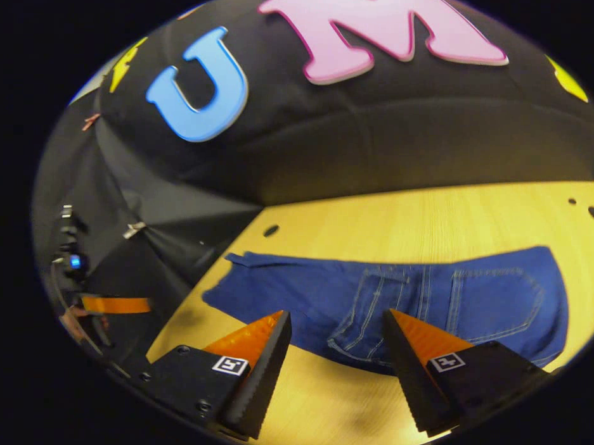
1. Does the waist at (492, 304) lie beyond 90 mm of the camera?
yes
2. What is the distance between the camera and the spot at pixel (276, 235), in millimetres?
Somewhere near 602 mm.
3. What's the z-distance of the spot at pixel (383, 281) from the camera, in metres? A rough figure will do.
I'd say 0.25 m.
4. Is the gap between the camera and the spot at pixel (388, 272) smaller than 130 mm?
no
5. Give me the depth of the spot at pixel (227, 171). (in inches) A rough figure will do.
23 in from the camera.
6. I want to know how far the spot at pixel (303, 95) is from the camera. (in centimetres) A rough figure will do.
30 cm.
